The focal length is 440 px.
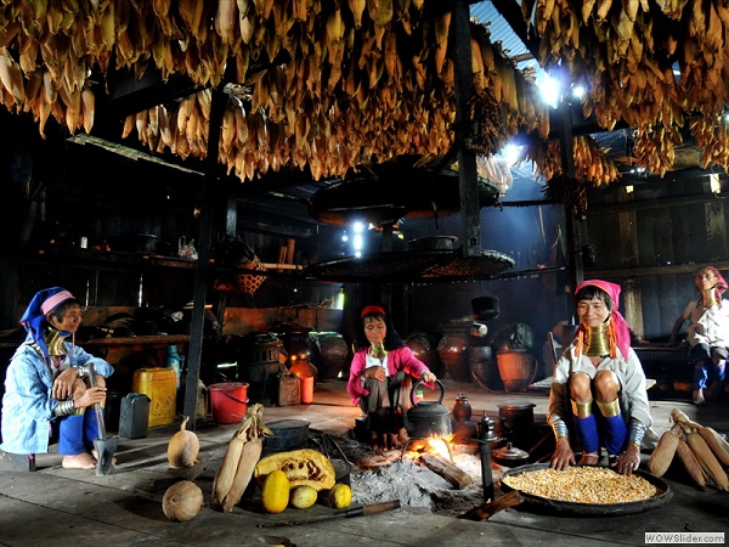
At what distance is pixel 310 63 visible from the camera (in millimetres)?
3600

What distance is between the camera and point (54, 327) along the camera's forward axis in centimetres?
374

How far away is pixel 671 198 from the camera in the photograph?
8086 millimetres

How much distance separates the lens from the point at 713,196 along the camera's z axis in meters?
7.72

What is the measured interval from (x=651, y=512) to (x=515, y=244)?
876cm

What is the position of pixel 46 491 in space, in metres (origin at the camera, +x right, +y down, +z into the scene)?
(-2.17, 1.49, 2.97)

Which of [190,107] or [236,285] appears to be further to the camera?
[236,285]

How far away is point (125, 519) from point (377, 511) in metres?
1.44

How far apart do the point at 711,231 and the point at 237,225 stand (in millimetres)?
9100

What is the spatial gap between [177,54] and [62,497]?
10.7 ft

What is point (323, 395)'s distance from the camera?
25.2ft

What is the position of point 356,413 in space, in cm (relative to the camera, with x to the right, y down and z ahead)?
(-11, 192, 595)

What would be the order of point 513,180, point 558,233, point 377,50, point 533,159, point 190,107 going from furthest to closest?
point 513,180 → point 558,233 → point 533,159 → point 190,107 → point 377,50

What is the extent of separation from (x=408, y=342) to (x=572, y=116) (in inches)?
231

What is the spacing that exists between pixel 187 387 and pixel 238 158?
3.19 metres

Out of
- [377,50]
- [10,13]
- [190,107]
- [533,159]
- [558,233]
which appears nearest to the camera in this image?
[10,13]

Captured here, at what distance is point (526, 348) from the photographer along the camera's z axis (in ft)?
27.6

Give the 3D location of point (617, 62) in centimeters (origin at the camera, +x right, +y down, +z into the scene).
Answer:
(227, -189, 390)

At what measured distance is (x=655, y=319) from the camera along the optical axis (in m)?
8.09

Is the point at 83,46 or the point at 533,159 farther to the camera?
the point at 533,159

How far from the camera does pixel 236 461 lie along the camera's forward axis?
2637 mm

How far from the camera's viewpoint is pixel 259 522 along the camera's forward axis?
2.39 metres
